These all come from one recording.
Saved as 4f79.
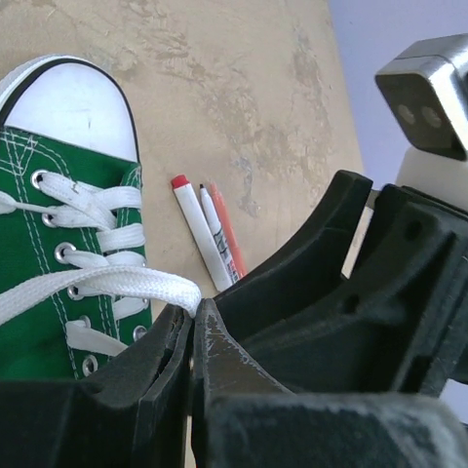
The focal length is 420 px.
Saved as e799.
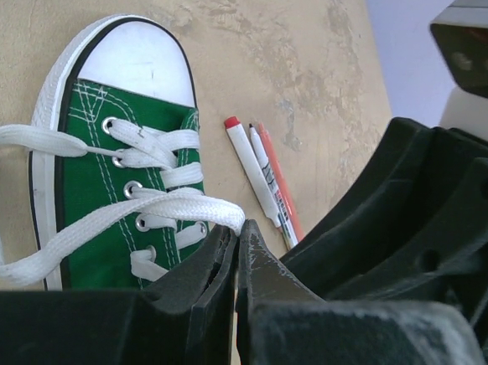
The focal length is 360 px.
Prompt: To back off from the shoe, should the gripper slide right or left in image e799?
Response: Right.

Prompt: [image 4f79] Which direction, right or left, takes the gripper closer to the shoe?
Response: Left.

